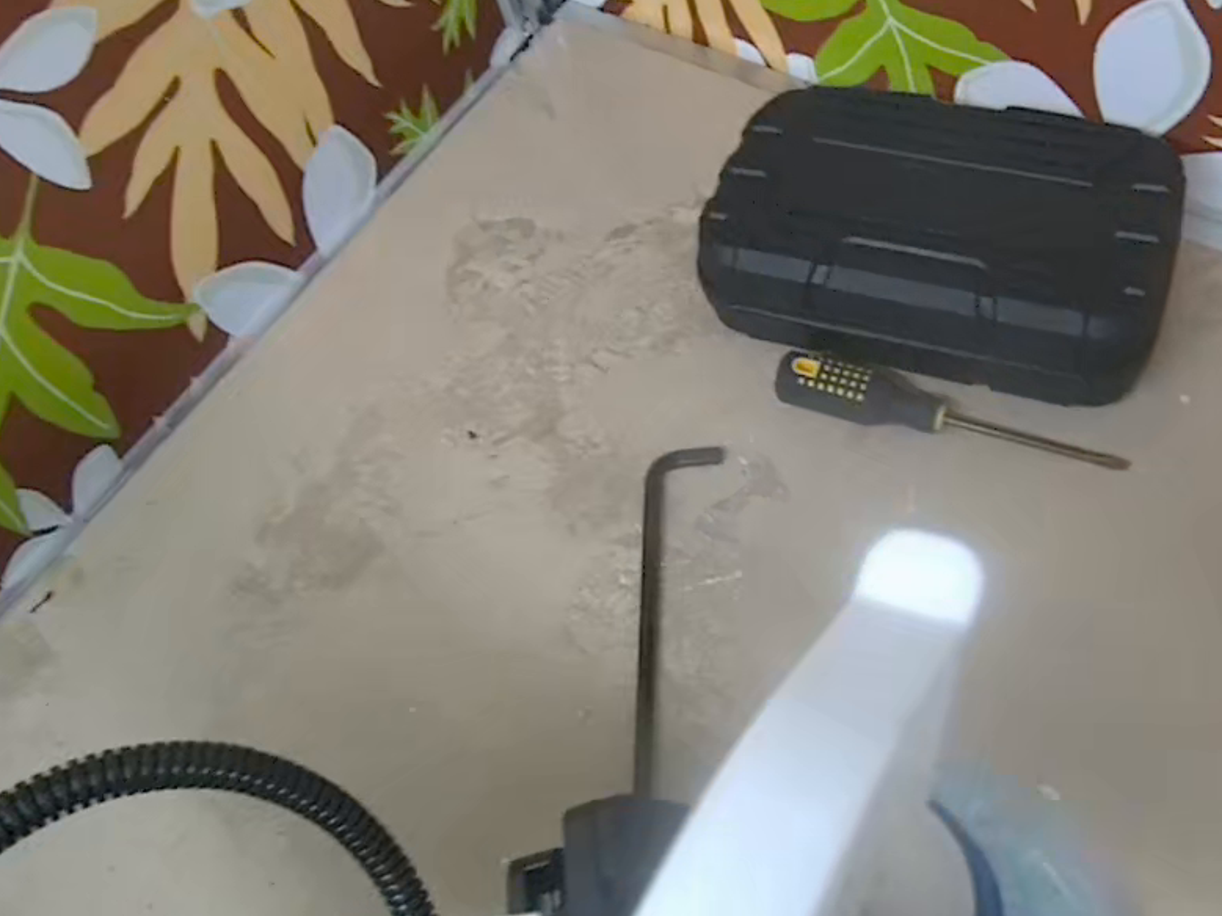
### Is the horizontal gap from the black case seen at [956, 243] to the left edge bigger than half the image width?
yes

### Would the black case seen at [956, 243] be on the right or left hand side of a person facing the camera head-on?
left

